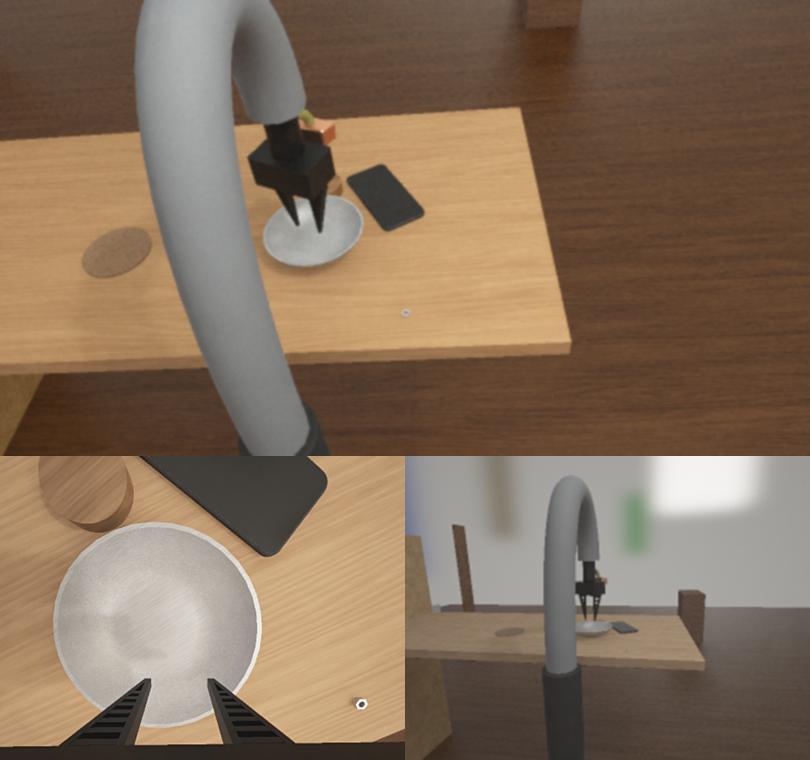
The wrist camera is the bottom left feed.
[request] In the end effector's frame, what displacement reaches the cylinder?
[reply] left: 2.4 inches, then up: 4.8 inches, then forward: 1.5 inches
